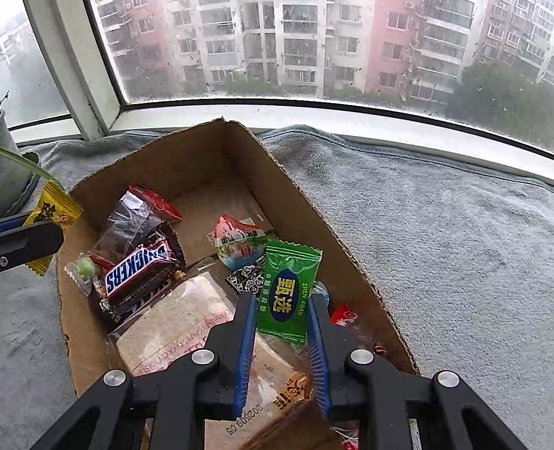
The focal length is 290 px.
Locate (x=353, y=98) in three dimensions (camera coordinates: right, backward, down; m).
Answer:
(0.087, -0.298, -0.144)

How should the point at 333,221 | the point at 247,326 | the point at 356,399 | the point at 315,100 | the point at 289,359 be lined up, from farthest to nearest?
the point at 315,100, the point at 333,221, the point at 289,359, the point at 247,326, the point at 356,399

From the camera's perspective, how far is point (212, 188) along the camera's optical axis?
0.875 feet

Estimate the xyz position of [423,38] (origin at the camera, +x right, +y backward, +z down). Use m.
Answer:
(0.147, -0.219, -0.189)

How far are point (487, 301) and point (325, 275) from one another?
15.0 cm

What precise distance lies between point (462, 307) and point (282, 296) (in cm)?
16.7

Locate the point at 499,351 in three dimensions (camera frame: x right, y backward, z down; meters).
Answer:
(0.180, -0.164, 0.101)

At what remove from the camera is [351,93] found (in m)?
0.29

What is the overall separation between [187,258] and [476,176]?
0.32m

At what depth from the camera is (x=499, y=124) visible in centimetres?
26.6

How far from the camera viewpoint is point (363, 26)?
0.23 metres

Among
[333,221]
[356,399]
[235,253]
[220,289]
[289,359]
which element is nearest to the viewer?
[356,399]

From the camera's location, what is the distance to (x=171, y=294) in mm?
174

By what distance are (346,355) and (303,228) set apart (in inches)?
4.60

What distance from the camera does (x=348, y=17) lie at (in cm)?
22.2

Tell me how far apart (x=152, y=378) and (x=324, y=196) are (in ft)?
0.72

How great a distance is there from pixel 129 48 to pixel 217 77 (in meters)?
0.12

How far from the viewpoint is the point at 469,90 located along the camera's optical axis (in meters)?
0.25

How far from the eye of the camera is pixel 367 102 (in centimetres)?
29.8

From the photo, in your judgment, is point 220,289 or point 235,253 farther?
point 235,253

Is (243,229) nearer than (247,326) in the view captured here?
No

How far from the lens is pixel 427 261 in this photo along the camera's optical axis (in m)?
0.22
